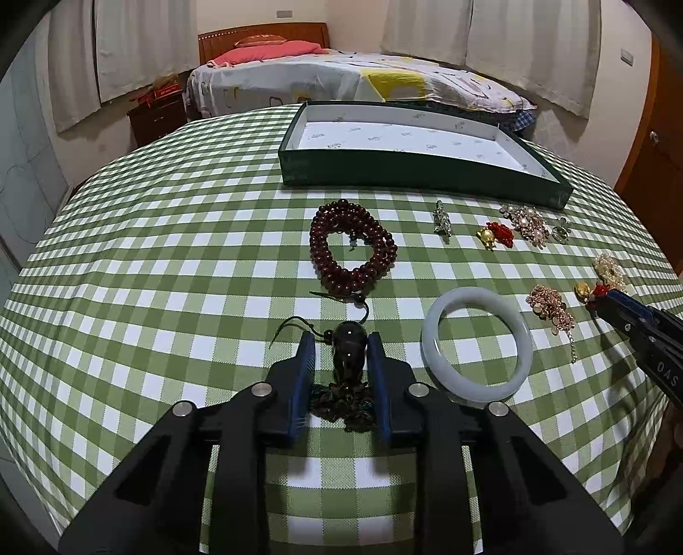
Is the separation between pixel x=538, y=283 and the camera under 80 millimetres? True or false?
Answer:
false
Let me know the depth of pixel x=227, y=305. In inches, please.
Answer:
approximately 5.7 inches
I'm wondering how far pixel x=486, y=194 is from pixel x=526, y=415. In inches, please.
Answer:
approximately 8.3 inches
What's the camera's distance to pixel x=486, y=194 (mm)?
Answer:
approximately 231 millimetres
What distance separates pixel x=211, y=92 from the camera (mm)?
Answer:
approximately 1181 millimetres
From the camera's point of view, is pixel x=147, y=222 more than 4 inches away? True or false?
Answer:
true
